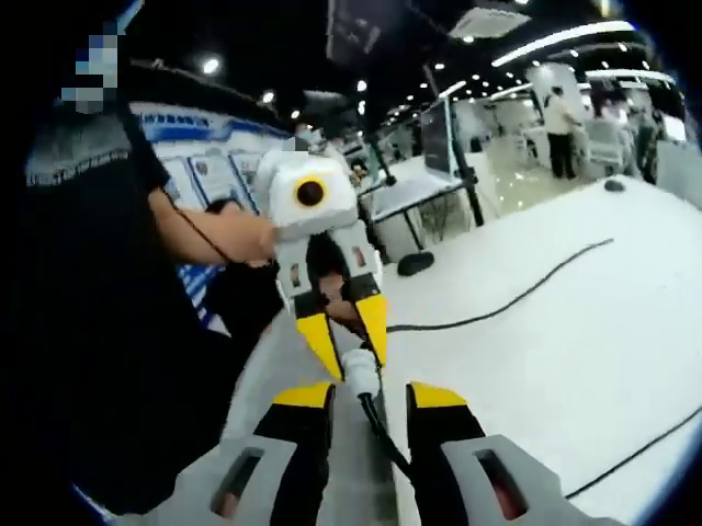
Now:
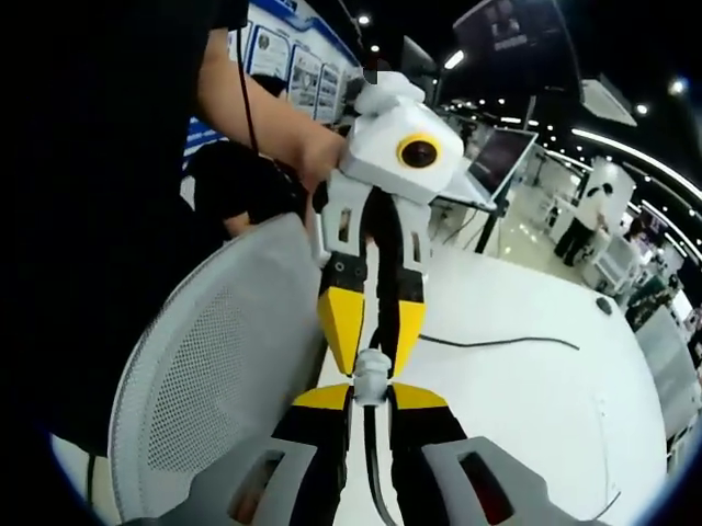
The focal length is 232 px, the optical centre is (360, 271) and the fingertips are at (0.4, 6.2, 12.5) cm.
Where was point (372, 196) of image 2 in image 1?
[311, 243]
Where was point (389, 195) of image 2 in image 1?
[325, 233]
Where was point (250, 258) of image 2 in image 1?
[277, 352]
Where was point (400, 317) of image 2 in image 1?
[362, 315]
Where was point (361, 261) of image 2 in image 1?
[314, 292]
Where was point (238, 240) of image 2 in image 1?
[260, 341]
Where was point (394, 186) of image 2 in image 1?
[319, 226]
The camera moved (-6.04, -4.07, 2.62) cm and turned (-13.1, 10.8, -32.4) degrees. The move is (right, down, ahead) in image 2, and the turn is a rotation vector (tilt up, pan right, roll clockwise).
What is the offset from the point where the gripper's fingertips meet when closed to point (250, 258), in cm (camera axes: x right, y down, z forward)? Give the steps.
Same point in image 1: (277, 352)
Lens distortion: small
With the camera's turn undone = (277, 352) rotated by (13.1, -10.8, 32.4) degrees = (210, 231)
Parallax in x = 210 − 250 = -40 px
Pixels from centre = 210 − 360 = -150 px
Depth = (focal length × move right − pixels from centre × move ahead) / parallax = (232 × (-6.04) − (-150) × 2.62) / (-40) = (-1401.28 − (-393)) / (-40) = -1008.28 / (-40) = 25.2 cm
Right of the camera ≈ -13.0 cm
Down from the camera ≈ -1.6 cm
From the fingertips = (right, down, depth) − fingertips = (-13.0, -1.6, 25.2) − (0.4, 6.2, 12.5) = (-13.4, -7.8, 12.7) cm
If I closed now, would that point be between the fingertips? no
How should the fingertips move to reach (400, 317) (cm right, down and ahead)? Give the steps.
Same point in image 1: (362, 315)
Lens distortion: small
With the camera's turn undone = (362, 315) rotated by (13.1, -10.8, 32.4) degrees = (311, 246)
Parallax in x = 311 − 400 = -89 px
Pixels from centre = 311 − 360 = -49 px
Depth = (focal length × move right − pixels from centre × move ahead) / parallax = (232 × (-6.04) − (-49) × 2.62) / (-89) = (-1401.28 − (-128.38)) / (-89) = -1272.9 / (-89) = 14.3 cm
Right of the camera = (x − centre x) × depth / focal length = (400 − 360) × 14.3 / 232 = 2.5 cm
Down from the camera = (y − centre y) × depth / focal length = (317 − 271) × 14.3 / 232 = 2.8 cm
From the fingertips = (right, down, depth) − fingertips = (2.5, 2.8, 14.3) − (0.4, 6.2, 12.5) = (2.1, -3.4, 1.8) cm
If I closed now, would that point be between the fingertips? no
